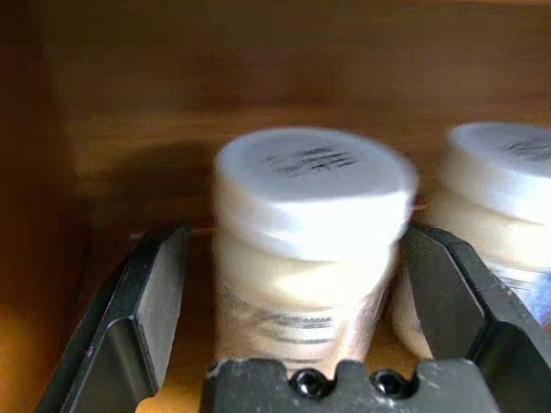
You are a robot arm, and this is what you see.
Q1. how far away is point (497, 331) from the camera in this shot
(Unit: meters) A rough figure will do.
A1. Around 0.07 meters

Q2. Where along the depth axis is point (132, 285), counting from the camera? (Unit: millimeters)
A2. Around 73 millimeters

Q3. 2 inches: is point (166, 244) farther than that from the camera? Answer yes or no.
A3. Yes

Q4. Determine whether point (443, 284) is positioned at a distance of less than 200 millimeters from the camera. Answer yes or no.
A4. Yes

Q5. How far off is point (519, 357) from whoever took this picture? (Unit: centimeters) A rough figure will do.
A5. Around 7 centimeters

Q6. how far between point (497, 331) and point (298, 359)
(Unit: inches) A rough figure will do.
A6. Around 2 inches

